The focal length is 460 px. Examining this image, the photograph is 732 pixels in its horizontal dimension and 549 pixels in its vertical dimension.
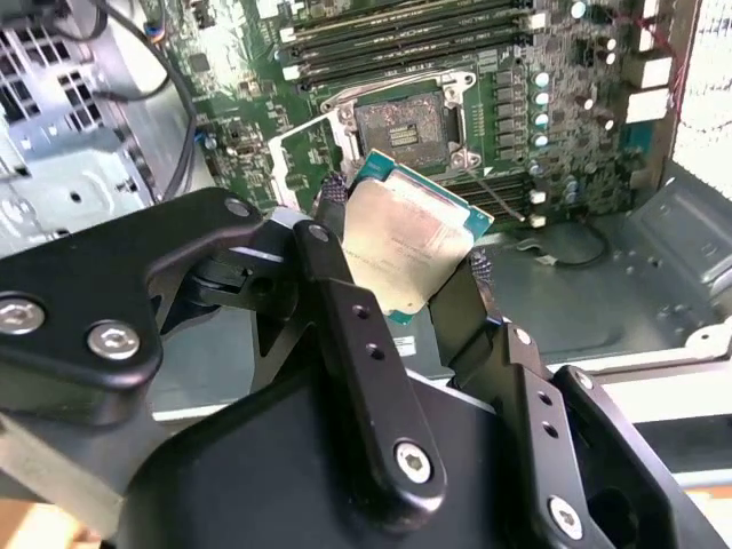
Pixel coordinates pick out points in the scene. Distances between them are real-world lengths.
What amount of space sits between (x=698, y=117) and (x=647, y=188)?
6.8 centimetres

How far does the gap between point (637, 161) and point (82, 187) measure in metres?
0.352

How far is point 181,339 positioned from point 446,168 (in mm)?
228

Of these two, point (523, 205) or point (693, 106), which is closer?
point (693, 106)

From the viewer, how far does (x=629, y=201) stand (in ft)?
1.106

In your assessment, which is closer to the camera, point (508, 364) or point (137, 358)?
point (137, 358)

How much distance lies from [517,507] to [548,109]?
29.0cm

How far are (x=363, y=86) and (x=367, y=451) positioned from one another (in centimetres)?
27.4

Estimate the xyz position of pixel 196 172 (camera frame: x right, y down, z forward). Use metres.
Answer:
(-0.129, -0.077, 0.348)

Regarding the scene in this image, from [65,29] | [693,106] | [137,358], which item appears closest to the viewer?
[137,358]

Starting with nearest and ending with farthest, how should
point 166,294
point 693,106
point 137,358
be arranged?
point 137,358
point 166,294
point 693,106

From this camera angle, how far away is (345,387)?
0.230ft

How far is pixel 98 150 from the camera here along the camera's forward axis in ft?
0.792

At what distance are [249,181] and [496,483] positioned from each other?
300mm

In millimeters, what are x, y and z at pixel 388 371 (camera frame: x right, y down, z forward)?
(4, 16, 75)

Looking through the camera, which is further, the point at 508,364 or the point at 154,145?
the point at 154,145

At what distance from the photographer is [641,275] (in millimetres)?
279

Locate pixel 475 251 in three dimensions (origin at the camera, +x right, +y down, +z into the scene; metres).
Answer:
(0.037, -0.007, 0.151)

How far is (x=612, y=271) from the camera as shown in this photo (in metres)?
0.294

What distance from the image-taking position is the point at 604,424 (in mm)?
99

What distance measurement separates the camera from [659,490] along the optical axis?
0.084 meters

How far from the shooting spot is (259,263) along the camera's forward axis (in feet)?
0.330

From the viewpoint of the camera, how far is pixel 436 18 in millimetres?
270
